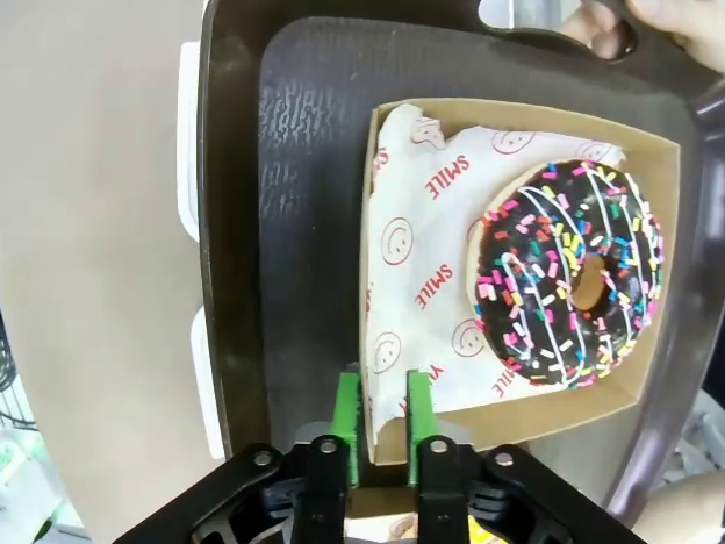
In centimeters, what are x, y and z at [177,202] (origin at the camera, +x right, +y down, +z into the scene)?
(-16.6, -6.2, 35.0)

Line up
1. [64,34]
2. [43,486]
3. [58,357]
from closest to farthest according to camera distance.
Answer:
[64,34] → [58,357] → [43,486]

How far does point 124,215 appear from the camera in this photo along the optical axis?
34.5cm

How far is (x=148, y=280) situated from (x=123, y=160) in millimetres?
114

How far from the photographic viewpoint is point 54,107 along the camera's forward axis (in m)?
0.302

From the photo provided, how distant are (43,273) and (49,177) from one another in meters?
0.098

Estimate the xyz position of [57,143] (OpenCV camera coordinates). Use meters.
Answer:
(-0.289, -0.123, 0.313)

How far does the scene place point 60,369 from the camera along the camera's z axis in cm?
37.0

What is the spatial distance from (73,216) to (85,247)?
0.032m

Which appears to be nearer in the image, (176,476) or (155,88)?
(155,88)

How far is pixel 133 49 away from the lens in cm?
30.5

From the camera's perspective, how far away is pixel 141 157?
1.094ft

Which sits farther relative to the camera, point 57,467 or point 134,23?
point 57,467

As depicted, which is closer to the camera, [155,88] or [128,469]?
[155,88]

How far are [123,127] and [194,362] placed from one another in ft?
0.752

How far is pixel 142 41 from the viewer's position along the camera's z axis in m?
0.305

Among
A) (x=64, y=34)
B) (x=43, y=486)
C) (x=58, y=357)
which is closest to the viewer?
(x=64, y=34)

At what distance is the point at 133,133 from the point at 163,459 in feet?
1.163

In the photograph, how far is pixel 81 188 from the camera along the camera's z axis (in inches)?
12.97

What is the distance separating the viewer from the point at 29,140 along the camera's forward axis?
30.4 centimetres

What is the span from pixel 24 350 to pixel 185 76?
0.340 metres

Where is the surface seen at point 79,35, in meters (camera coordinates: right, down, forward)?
(-0.267, -0.225, 0.288)

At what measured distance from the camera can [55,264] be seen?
0.342 meters
